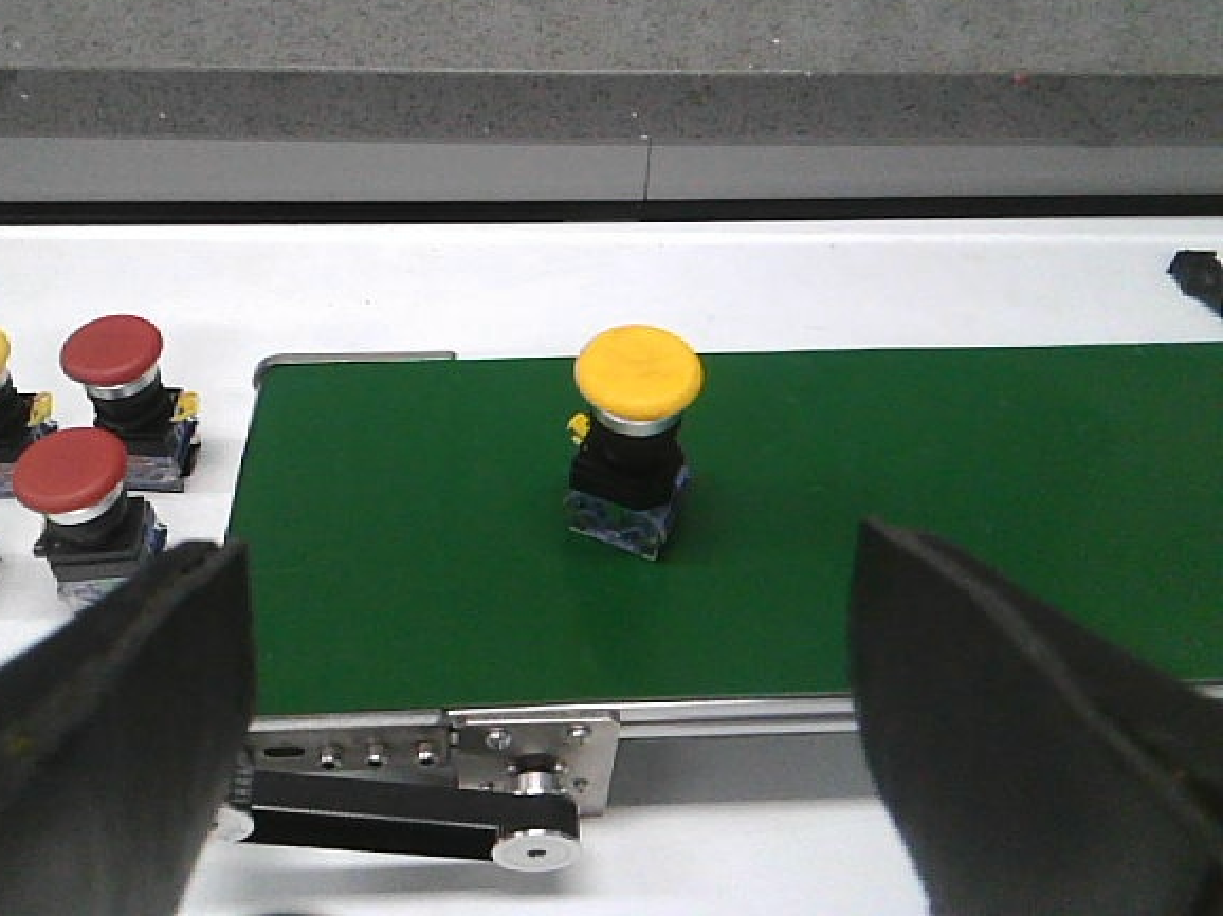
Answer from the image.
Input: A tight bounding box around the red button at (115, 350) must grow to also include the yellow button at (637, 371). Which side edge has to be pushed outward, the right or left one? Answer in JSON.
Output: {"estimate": "right"}
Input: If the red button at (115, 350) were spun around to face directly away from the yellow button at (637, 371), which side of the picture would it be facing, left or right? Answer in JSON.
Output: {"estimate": "left"}
